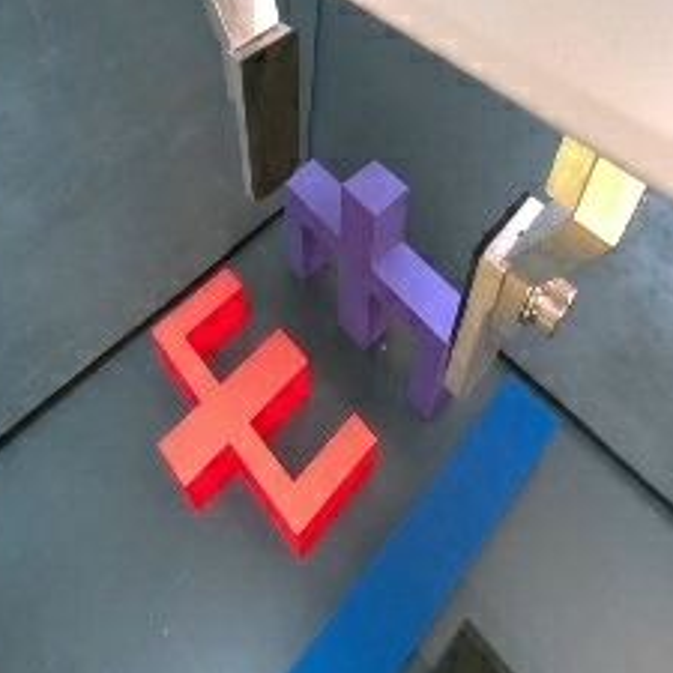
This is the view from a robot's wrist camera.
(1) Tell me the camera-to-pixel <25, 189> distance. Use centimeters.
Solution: 31.3 centimetres.
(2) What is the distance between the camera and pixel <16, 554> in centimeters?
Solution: 28.4 centimetres.
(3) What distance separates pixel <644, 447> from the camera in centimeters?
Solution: 30.5 centimetres.
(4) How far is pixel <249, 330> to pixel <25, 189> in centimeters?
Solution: 16.9 centimetres.
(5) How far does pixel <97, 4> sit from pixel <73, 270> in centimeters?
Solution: 14.1 centimetres.
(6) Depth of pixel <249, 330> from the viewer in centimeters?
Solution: 37.0 centimetres.
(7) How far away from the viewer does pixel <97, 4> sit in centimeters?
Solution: 32.7 centimetres.
